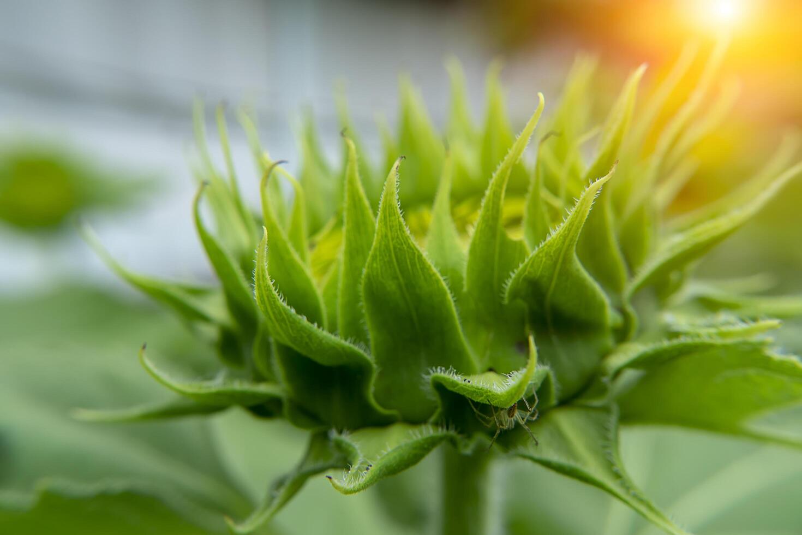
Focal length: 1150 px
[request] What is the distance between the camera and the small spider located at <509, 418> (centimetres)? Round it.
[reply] Around 19 cm.
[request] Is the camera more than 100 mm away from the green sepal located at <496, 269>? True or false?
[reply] True.
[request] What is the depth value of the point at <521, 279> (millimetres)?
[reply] The camera is 190 mm from the point at <521, 279>.
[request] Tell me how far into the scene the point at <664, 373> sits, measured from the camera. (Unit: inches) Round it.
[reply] The camera is 8 in from the point at <664, 373>.
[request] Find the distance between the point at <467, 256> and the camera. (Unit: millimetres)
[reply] Somewhere near 194 mm.
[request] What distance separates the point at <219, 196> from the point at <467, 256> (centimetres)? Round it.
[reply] I get 5 cm.
